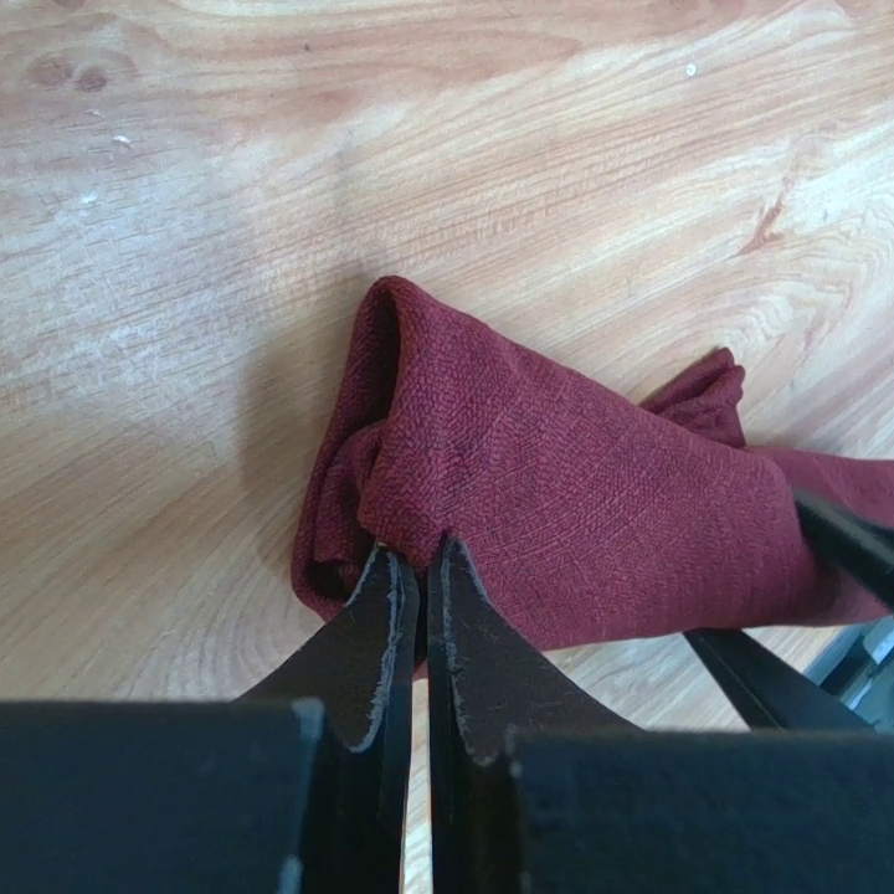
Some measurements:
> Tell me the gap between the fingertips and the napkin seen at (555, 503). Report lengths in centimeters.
3.1 cm
